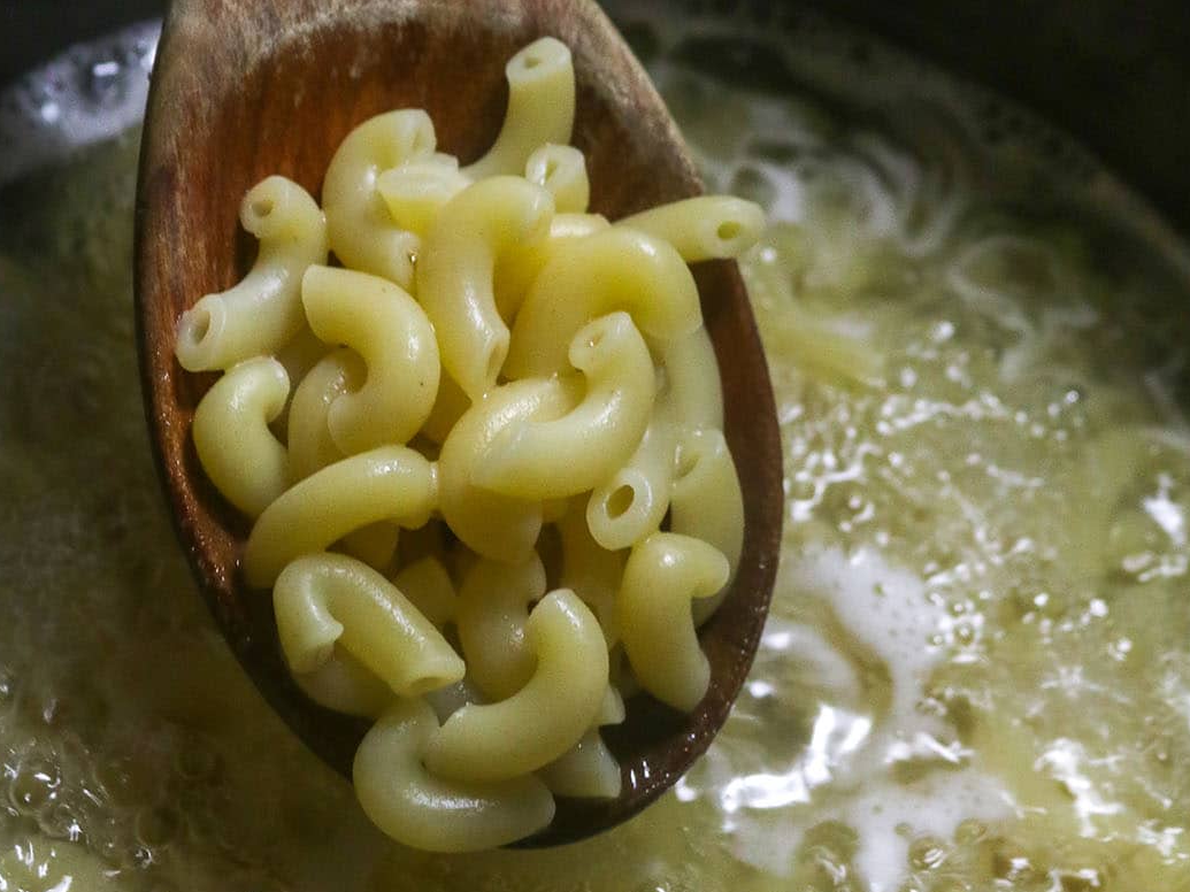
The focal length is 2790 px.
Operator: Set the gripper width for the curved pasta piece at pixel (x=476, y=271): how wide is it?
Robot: 0.008 m.
